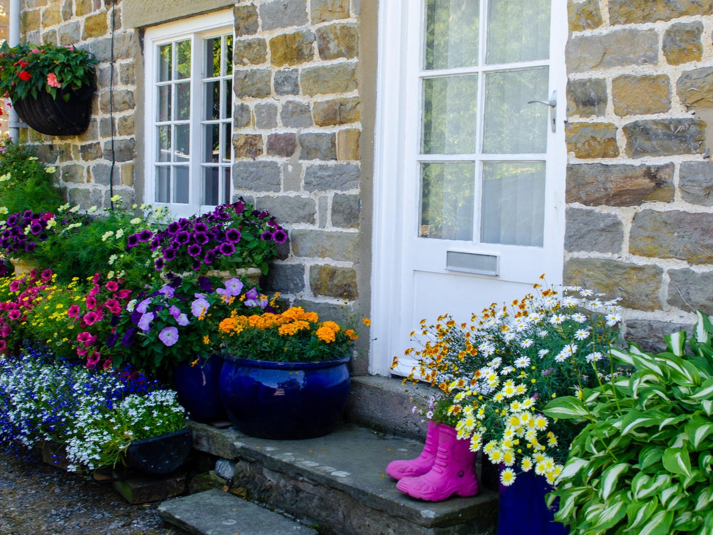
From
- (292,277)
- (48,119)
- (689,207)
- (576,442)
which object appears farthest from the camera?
(48,119)

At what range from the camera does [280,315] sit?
3.97m

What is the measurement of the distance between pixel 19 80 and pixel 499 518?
4.97 metres

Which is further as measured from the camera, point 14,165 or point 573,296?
point 14,165

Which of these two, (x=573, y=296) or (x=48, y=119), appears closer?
(x=573, y=296)

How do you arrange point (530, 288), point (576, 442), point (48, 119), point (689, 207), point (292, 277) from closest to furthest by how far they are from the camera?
point (576, 442) → point (689, 207) → point (530, 288) → point (292, 277) → point (48, 119)

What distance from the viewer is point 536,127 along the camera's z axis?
11.6ft

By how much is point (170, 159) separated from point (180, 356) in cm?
205

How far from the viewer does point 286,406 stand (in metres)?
3.65

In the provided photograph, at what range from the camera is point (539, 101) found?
338 centimetres

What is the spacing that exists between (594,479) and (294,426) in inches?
68.4

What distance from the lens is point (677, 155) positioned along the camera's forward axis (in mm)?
2908

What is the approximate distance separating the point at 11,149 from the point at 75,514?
4.04 metres

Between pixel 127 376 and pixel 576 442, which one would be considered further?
pixel 127 376

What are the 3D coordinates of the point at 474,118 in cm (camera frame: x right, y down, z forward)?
(58, -73, 378)

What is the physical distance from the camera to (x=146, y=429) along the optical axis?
12.5 feet

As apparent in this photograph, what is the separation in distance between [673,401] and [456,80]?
82.8 inches

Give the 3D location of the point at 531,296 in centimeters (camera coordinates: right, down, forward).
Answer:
(70, 12, 310)

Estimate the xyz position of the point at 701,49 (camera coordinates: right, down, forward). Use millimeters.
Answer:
(1271, -802, 2835)

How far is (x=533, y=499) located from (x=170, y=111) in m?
4.01

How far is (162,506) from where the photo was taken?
3.51m

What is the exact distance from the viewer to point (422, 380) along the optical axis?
395 centimetres

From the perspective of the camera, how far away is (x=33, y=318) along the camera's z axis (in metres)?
4.71
